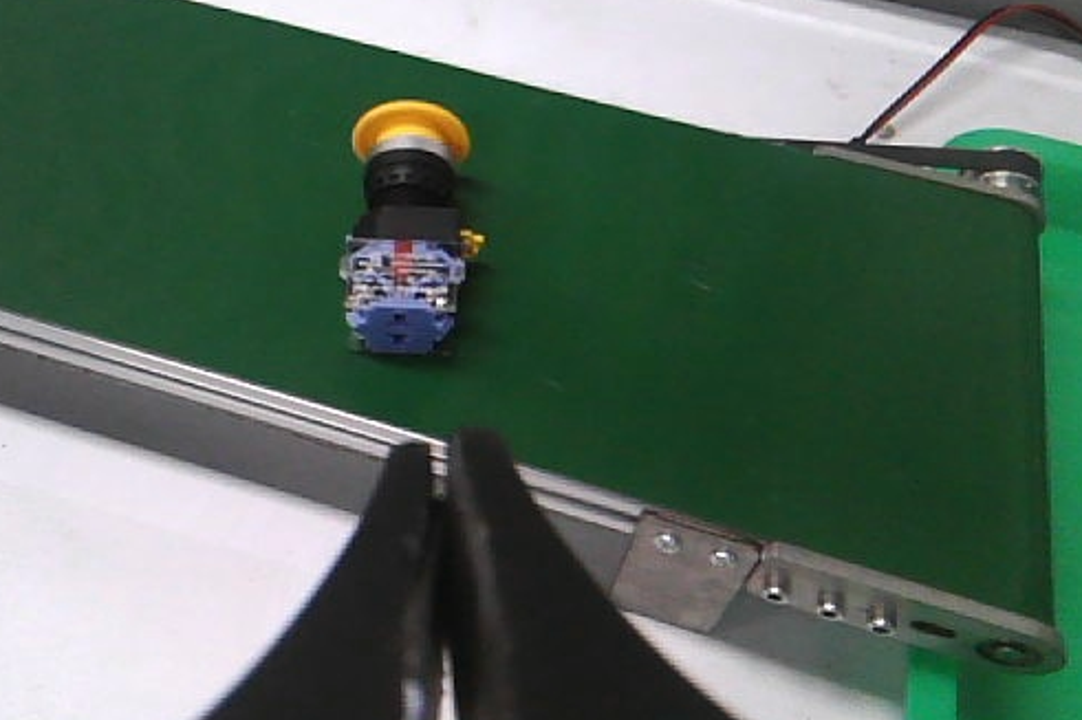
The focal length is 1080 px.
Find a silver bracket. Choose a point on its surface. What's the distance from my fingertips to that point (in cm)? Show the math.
Where the fingertips would meet: pixel (457, 521), depth ≈ 11.7 cm
Silver bracket: pixel (686, 569), depth ≈ 30.8 cm
Ahead = object depth − fingertip depth = 30.8 − 11.7 = 19.1 cm
Right of the fingertips ≈ 6.6 cm
Down from the fingertips ≈ 6.5 cm
Straight-line distance = √(ahead² + right² + down²) = √(19.1² + 6.6² + 6.5²) = 21.2 cm
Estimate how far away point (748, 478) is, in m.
0.295
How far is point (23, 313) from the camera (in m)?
0.323
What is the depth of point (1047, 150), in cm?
42.2
